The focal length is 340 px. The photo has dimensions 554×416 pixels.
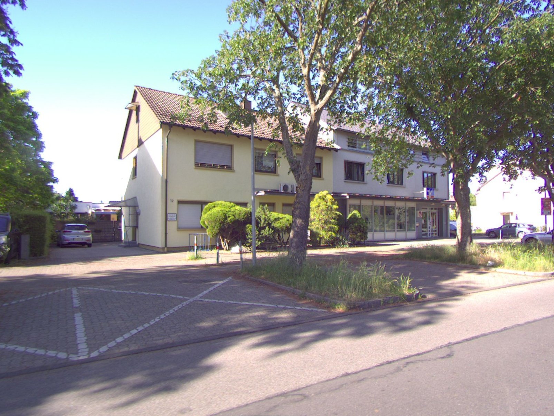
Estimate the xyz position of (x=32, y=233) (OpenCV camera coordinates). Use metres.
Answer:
(-9.79, 0.96, 13.21)

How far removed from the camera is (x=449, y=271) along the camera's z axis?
1030 cm

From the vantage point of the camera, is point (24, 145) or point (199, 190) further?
point (24, 145)

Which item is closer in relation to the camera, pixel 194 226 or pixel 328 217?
pixel 194 226

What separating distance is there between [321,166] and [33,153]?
79.4 ft

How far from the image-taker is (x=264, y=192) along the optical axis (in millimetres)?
19739

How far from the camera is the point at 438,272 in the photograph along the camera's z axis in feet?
33.3

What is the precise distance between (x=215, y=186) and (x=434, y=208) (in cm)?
2106

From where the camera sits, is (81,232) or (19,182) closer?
(81,232)

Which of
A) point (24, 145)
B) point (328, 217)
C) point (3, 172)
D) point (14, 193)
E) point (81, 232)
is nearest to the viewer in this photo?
point (328, 217)

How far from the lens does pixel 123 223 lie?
22824 millimetres

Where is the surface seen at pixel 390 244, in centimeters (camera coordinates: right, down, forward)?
(622, 194, 1910)

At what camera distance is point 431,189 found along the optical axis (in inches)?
1172

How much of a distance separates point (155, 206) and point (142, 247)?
2114 millimetres

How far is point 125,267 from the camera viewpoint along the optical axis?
10.3 meters

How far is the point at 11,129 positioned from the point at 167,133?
56.3 feet

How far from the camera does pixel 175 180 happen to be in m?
16.6

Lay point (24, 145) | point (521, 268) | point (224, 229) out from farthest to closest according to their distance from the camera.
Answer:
point (24, 145) → point (224, 229) → point (521, 268)

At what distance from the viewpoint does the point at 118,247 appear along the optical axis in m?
16.8

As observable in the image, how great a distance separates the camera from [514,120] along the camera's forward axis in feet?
43.0

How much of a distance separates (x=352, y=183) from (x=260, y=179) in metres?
7.61

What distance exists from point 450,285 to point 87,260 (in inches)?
447

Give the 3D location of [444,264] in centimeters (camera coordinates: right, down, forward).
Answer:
(567, 184, 1184)
